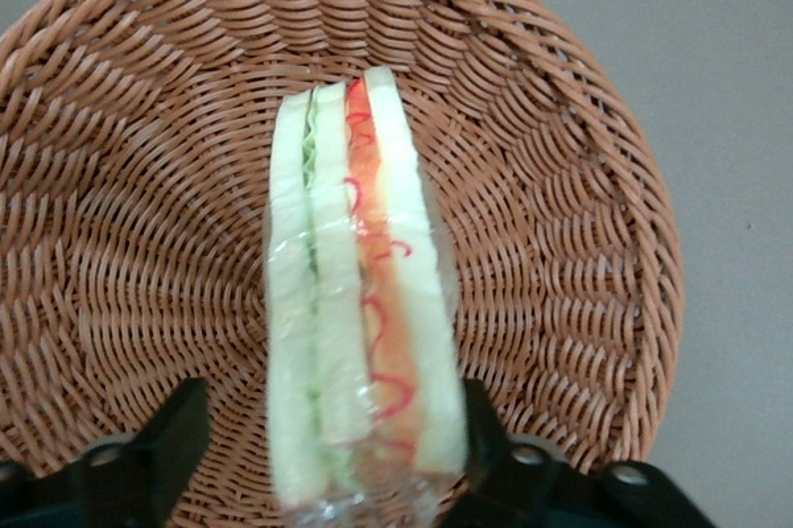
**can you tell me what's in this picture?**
a sandwich in clear wrapping lies in a round brown woven basket on a gray surface, with black gripper fingers at the bottom of the view.

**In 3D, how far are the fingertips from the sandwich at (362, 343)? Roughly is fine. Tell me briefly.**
approx 4 centimeters

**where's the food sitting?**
in the basket

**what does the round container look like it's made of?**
it looks like it's woven from brown wicker or a similar material.

